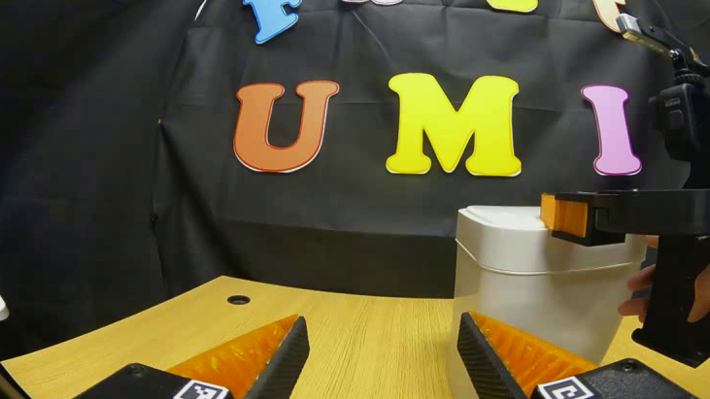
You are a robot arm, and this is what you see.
[INFO] more distant: point (467, 125) or point (303, 383): point (467, 125)
[INFO] sensor-to-point (166, 87) distance (centimeters): 72
[INFO] nearer the camera, point (370, 357) or point (422, 384): point (422, 384)
[INFO] camera depth of point (567, 104) (centimeters): 63
[INFO] point (340, 136) distance from viewpoint (centimeters): 73
[INFO] range point (166, 87) to point (467, 125) (centimeters): 83
